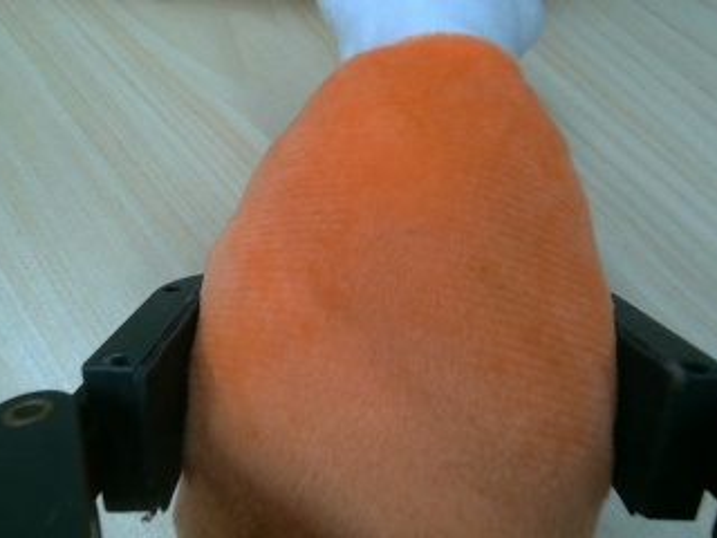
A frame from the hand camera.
**Question:** Straight-line distance, the surface at [680, 95] to the surface at [155, 200]? Give it in inches. Tell me briefly.
**Answer:** Straight line: 6.3 inches.

**Question:** Of the surface at [485, 173] and the surface at [680, 95], which is a longer way from the camera? Tell me briefly.
**Answer:** The farther one is the surface at [680, 95].

**Question:** Camera distance of the surface at [155, 200]? Give it in inches. Tell me briefly.
**Answer:** It's about 5.3 inches away.

**Question:** If I'm looking through this camera, how far away is the surface at [673, 84]? Give it in inches. Tell me briefly.
**Answer:** 6.0 inches or so.

**Question:** Can you tell how far the surface at [612, 227] is from the camera? Give it in inches. Tell me briefly.
**Answer:** I'd estimate 5.4 inches.

**Question:** please estimate depth for the surface at [254, 270]
Give it in inches. Tell me briefly.
**Answer:** 2.5 inches.

**Question:** Length of the straight line joining the surface at [131, 456] and the surface at [612, 227]? Give it in inches. Tell me briefly.
**Answer:** Roughly 5.1 inches.

